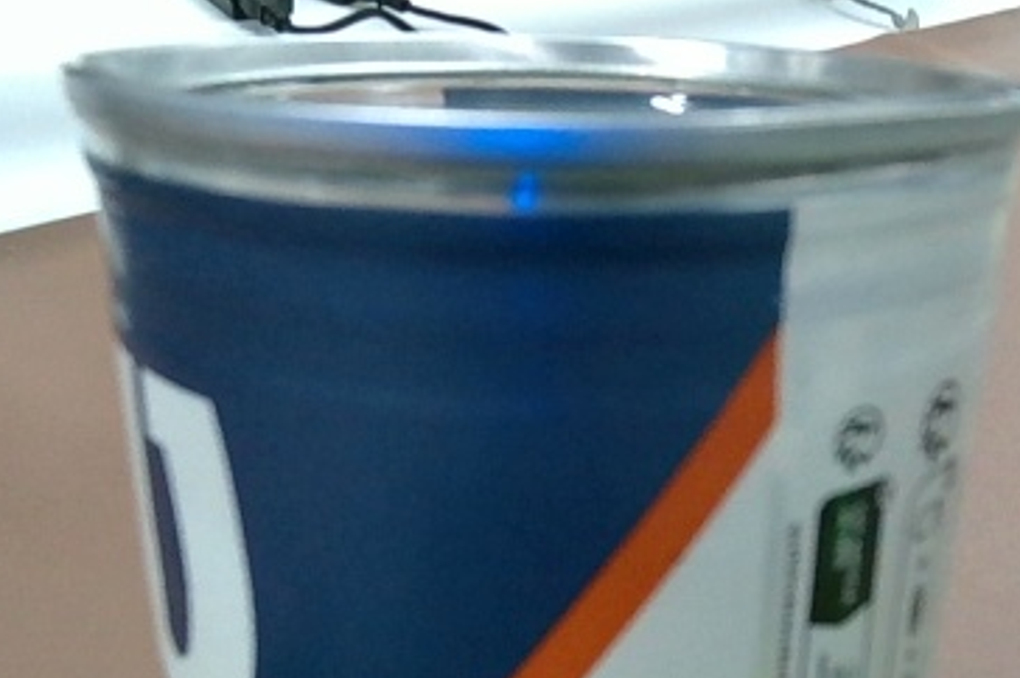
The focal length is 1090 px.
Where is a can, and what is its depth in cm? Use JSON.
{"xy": [553, 362], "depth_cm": 6.8}
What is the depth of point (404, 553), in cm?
7.3
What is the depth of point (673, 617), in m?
0.075
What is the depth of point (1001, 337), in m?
0.523
